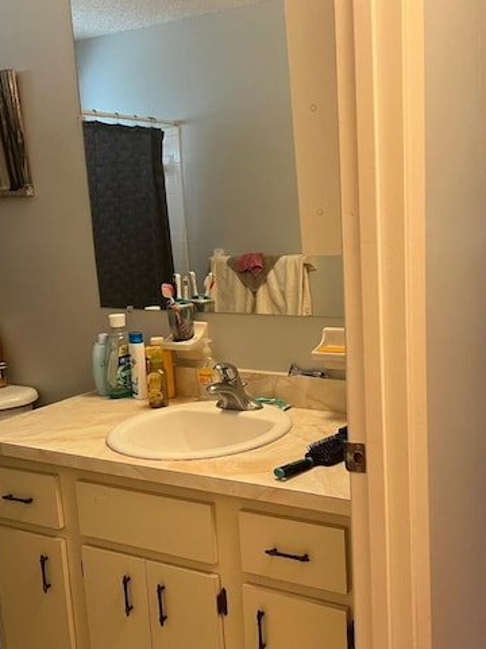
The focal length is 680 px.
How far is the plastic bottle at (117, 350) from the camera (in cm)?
206.4
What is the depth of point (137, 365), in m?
2.02
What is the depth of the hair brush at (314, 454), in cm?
146.9
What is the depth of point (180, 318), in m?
2.02
